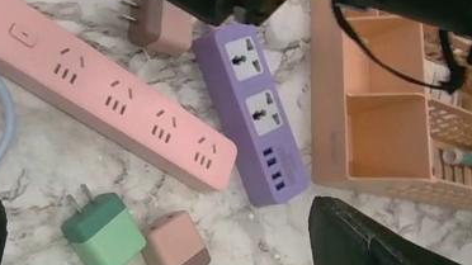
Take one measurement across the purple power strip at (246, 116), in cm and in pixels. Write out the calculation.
True size ≈ 5.6 cm
Opposite edges: (222, 125), (281, 104)
Apparent size = √((281 − 222)² + (125 − 104)²) = 63 px
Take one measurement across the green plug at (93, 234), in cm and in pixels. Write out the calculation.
True size ≈ 4.4 cm
Opposite edges: (74, 248), (127, 210)
Apparent size = √((127 − 74)² + (248 − 210)²) = 65 px
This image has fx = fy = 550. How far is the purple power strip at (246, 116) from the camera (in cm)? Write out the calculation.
Distance = focal length × true size / apparent size = 550 × 5.6 / 63 = 48.9 cm
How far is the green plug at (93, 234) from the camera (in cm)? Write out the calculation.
Distance = focal length × true size / apparent size = 550 × 4.4 / 65 = 37.2 cm
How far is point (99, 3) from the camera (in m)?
0.429
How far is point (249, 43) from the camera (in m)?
0.477
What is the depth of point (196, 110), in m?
0.469
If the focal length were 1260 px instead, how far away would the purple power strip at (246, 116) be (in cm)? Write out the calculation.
Distance = focal length × true size / apparent size = 1260 × 5.6 / 63 = 112.0 cm
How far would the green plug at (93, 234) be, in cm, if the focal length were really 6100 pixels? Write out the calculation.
Distance = focal length × true size / apparent size = 6100 × 4.4 / 65 = 412.9 cm
